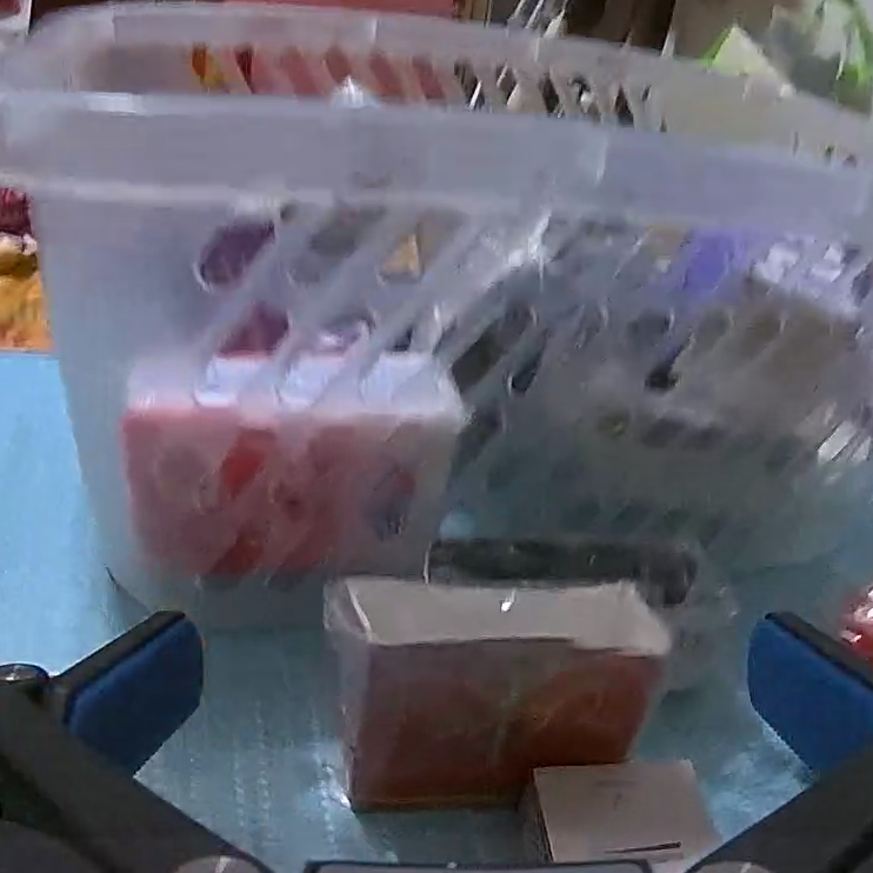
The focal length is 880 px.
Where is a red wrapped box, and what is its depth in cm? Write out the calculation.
Location: (497, 693)
Endpoints: (339, 693), (658, 693)
Span in pixels = 658 - 339 = 319 px
Real span ≈ 6.1 cm
Distance = focal length × real span / span in pixels = 880 × 6.1 / 319 = 16.8 cm
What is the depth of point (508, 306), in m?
0.171
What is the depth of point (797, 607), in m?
0.247
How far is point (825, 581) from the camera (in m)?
0.259
